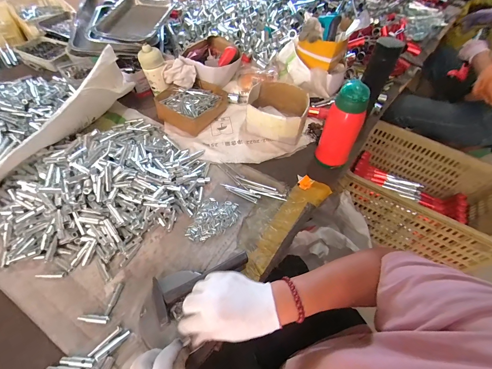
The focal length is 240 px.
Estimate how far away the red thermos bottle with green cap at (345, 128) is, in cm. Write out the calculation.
Edges: (360, 80), (323, 165)
True size ≈ 21.4 cm
Apparent size = √((360 − 323)² + (165 − 80)²) = 93 px
Depth = focal length × true size / apparent size = 240 × 21.4 / 93 = 55.2 cm
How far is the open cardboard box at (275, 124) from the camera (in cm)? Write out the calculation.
Edges: (247, 103), (306, 118)
True size ≈ 17.5 cm
Apparent size = √((306 − 247)² + (118 − 103)²) = 61 px
Depth = focal length × true size / apparent size = 240 × 17.5 / 61 = 68.9 cm
